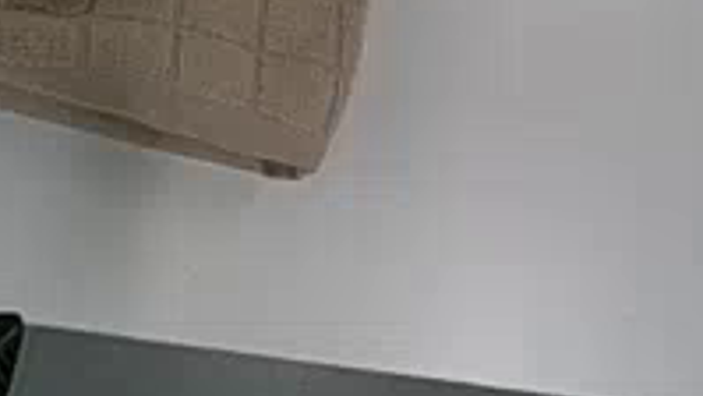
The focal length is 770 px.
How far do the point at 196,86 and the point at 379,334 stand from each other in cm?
13.5

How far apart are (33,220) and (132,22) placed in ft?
0.251

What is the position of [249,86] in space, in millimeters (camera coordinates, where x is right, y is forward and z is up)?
(-35, 259, 38)

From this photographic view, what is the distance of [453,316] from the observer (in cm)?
34.1

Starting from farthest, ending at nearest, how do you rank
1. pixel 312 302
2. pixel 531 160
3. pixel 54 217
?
pixel 531 160 > pixel 312 302 > pixel 54 217

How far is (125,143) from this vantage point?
271mm

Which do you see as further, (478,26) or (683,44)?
(683,44)

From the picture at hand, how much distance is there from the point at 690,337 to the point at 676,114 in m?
0.114

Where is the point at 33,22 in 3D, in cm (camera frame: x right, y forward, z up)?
(-9.9, 23.0, 5.4)

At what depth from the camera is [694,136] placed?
395mm

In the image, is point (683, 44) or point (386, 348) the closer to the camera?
point (386, 348)

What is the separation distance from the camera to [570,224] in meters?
0.365

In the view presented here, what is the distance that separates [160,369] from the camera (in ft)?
3.662

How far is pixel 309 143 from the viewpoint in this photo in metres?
0.266

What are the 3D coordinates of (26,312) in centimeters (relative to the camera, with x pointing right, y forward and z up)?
(-11.2, 26.3, -3.9)

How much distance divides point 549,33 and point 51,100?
0.219m

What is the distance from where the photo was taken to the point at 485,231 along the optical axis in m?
0.344

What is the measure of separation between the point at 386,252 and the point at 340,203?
0.030 meters

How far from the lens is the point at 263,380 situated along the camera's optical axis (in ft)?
3.911

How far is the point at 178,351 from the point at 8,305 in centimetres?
89.1

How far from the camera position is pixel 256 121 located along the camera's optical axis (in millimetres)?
258

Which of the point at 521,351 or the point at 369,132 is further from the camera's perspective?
the point at 521,351

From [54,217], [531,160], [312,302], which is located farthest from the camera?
[531,160]
